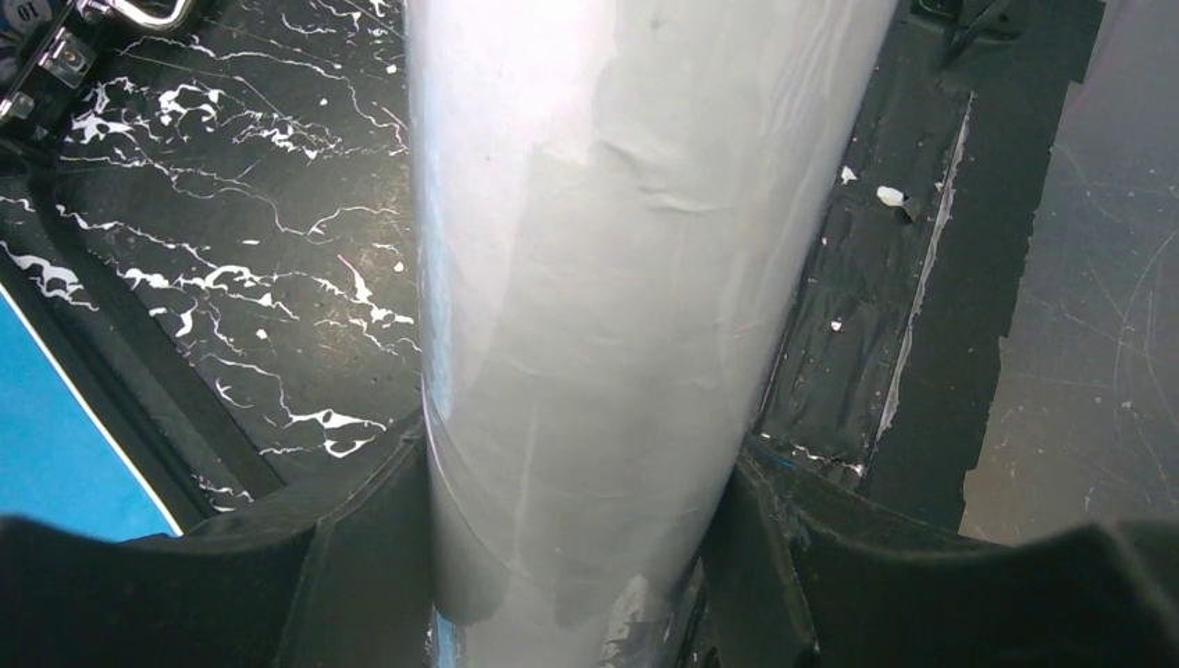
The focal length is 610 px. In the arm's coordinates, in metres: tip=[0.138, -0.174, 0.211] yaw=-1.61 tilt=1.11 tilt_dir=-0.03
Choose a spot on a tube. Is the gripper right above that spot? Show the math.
Tube: at (631, 124)
Where the gripper would land: (569, 411)
Offset right in the image ≈ 0.009 m
Offset up in the image ≈ 0.019 m
Image right, in the arm's axes = (cos(yaw), sin(yaw)) = (cos(-1.61), sin(-1.61)) = (-0.039, -0.999)
Image up, in the arm's axes = (-sin(yaw), cos(yaw)) = (0.999, -0.039)
Move = offset right × image right + offset up × image up = 0.009 × (-0.039, -0.999) + 0.019 × (0.999, -0.039) = (0.019, -0.010) m
Target = tip + move = (0.138, -0.174) + (0.019, -0.010) = (0.157, -0.184) m
Length of the move = √(0.019² + (-0.010)²) = 0.021 m
Lined up (within 0.02 m)? 0.021 ≥ 0.02, so no
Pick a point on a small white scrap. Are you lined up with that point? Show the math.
Small white scrap: at (890, 195)
Where the gripper would land: (569, 411)
Offset right in the image ≈ 0.192 m
Offset up in the image ≈ 0.157 m
Image right, in the arm's axes = (cos(yaw), sin(yaw)) = (cos(-1.61), sin(-1.61)) = (-0.039, -0.999)
Image up, in the arm's axes = (-sin(yaw), cos(yaw)) = (0.999, -0.039)
Move = offset right × image right + offset up × image up = 0.192 × (-0.039, -0.999) + 0.157 × (0.999, -0.039) = (0.149, -0.198) m
Target = tip + move = (0.138, -0.174) + (0.149, -0.198) = (0.287, -0.372) m
Length of the move = √(0.149² + (-0.198)²) = 0.248 m
Lined up (within 0.02 m)? 0.248 ≥ 0.02, so no
